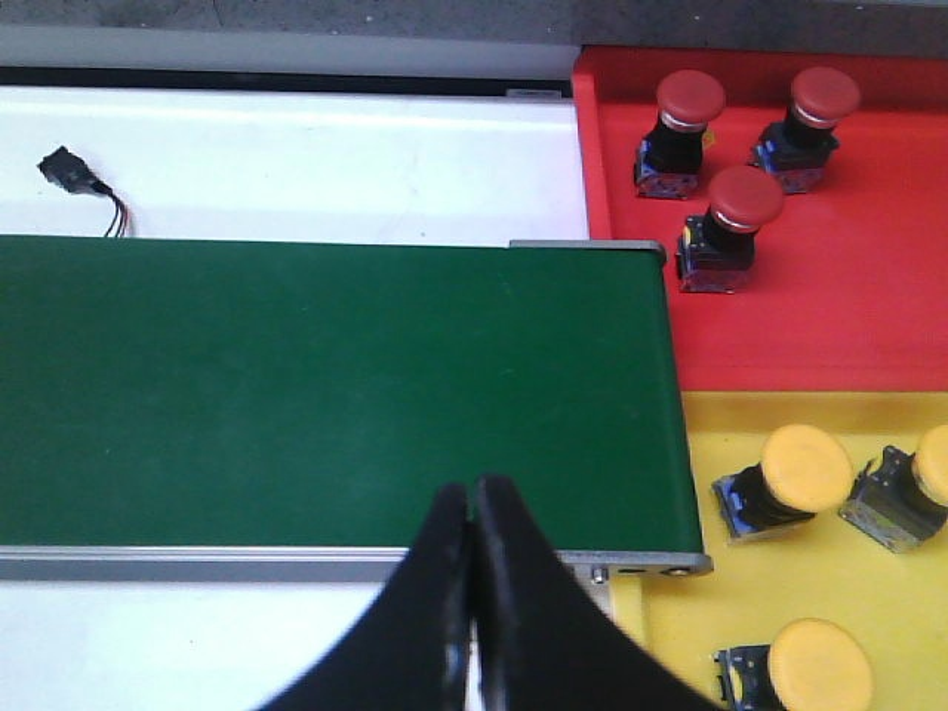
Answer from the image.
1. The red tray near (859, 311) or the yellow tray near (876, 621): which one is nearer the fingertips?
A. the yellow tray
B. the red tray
A.
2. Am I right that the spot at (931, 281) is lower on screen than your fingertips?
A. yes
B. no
B.
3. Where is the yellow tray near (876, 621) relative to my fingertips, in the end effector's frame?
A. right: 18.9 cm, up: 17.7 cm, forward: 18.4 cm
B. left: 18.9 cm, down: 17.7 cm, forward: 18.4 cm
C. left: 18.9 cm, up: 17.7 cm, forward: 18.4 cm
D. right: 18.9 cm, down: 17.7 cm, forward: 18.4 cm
D.
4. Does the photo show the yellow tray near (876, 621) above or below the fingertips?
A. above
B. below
B.
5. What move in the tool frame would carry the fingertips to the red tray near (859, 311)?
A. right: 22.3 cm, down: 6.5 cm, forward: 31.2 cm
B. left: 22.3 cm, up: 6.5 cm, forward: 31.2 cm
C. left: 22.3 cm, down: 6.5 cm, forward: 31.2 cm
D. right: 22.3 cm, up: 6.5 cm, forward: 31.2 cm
A.
